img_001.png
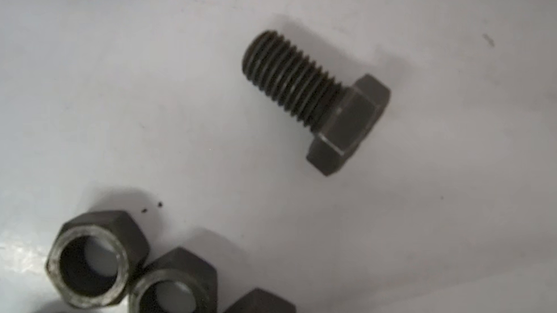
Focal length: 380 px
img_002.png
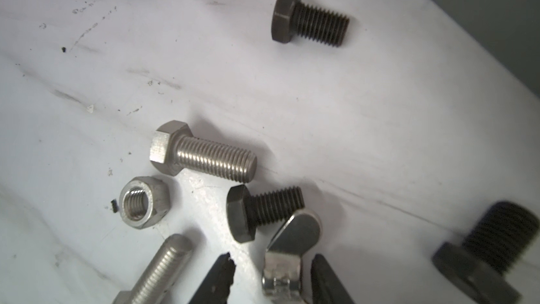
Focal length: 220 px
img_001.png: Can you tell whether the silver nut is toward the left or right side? left
